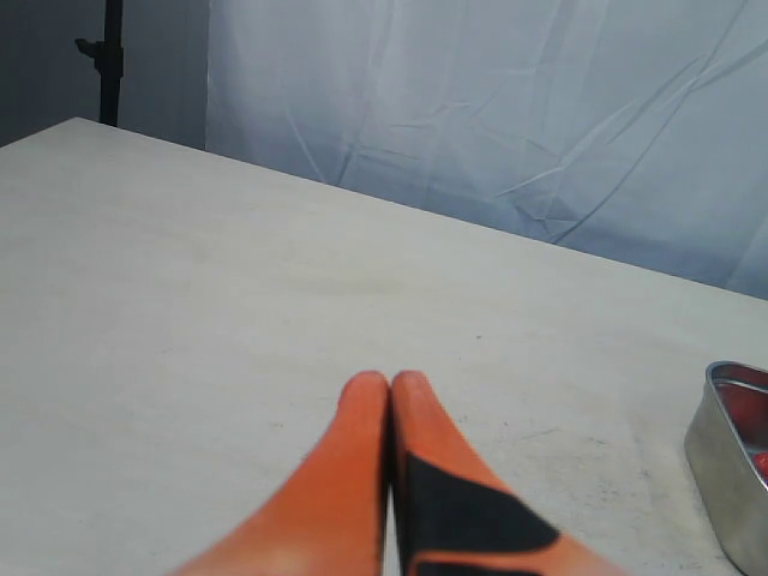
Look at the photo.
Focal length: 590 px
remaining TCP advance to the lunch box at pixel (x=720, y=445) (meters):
0.199
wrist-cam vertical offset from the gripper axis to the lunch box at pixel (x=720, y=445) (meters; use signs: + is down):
0.160
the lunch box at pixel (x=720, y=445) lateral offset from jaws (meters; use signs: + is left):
-0.203
